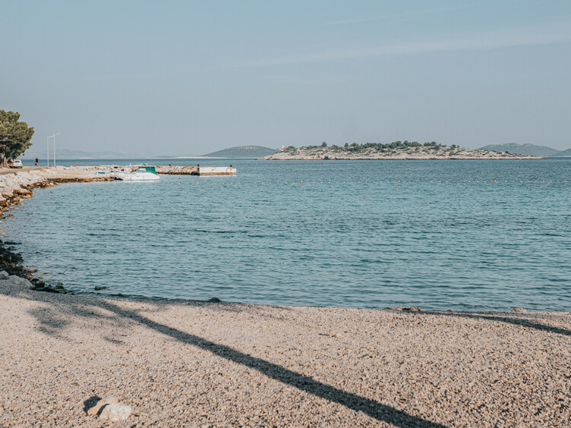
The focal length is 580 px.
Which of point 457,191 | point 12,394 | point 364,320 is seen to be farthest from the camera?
point 457,191

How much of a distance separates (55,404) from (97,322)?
3.88 m

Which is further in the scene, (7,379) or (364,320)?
(364,320)

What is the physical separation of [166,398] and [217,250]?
18.0m

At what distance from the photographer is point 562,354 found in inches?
319

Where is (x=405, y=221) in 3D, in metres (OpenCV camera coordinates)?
(7.50, 0.46, 35.55)

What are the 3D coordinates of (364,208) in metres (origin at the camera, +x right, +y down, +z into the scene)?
(6.19, -0.44, 45.15)

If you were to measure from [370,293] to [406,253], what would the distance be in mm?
7136

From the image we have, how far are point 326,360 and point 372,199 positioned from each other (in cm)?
4680

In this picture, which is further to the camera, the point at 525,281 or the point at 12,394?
the point at 525,281

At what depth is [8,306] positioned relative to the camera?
11.5 meters

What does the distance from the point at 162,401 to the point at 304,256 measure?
16298 millimetres

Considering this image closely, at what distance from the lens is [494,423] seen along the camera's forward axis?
5780mm

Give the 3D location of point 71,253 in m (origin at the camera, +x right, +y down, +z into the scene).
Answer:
(-8.44, 1.55, 24.40)

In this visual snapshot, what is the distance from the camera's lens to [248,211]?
141ft

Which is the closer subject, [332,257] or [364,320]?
[364,320]

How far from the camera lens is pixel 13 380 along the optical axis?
7456mm

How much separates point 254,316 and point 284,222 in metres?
23.9

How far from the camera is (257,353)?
8554mm

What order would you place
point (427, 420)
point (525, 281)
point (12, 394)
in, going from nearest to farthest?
1. point (427, 420)
2. point (12, 394)
3. point (525, 281)

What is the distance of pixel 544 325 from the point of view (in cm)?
1025

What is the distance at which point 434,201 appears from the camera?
168 feet

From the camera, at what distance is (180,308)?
12.3 m
